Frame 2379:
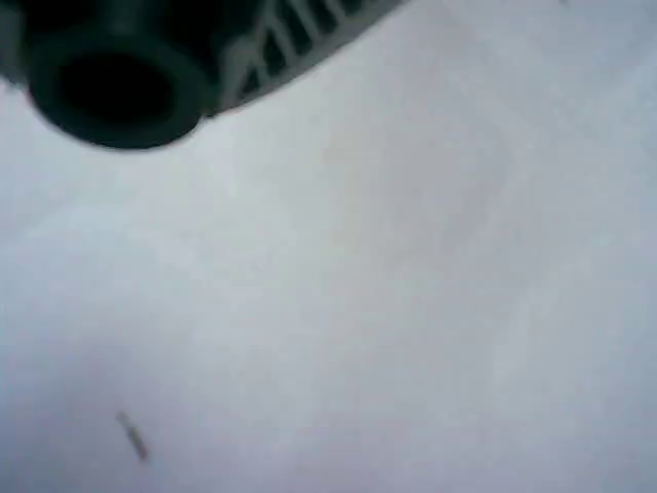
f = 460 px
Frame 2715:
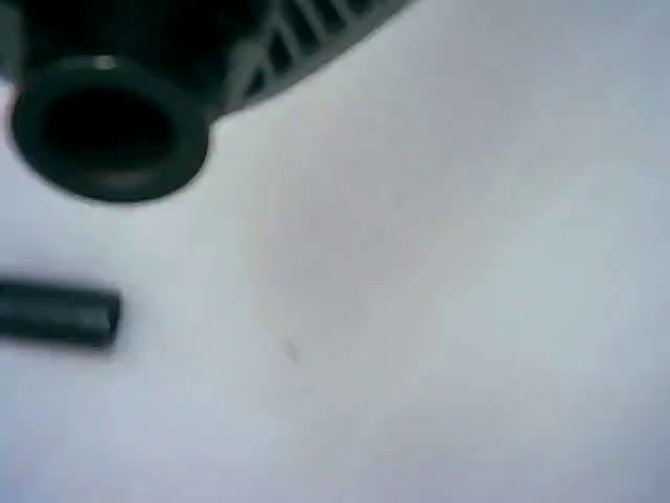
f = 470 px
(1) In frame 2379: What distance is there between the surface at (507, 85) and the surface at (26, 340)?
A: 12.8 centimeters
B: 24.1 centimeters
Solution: B
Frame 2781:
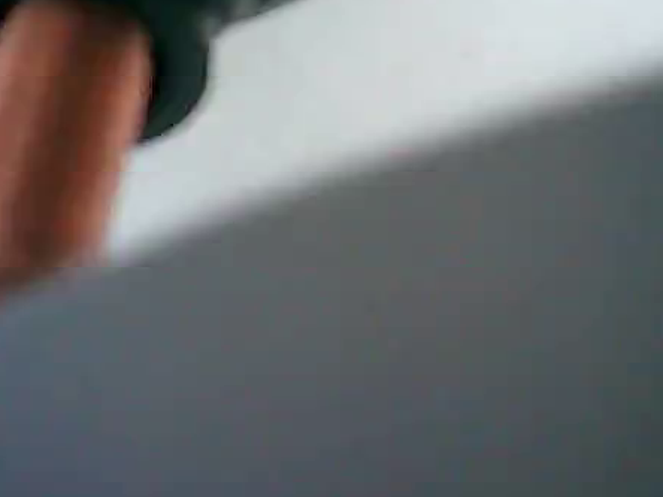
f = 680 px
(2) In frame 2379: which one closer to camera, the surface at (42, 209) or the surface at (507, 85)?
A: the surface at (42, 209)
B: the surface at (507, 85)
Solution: B
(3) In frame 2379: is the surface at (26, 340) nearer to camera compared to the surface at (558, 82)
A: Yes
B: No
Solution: B
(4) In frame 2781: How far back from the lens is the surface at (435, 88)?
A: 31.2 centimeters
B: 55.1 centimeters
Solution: A
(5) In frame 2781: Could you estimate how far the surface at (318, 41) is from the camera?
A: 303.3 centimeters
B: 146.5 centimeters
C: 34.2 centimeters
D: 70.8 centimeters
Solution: C
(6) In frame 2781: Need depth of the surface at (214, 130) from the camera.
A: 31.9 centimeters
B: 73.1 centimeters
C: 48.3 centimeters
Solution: A
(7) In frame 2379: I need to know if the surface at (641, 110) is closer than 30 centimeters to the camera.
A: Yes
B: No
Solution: A
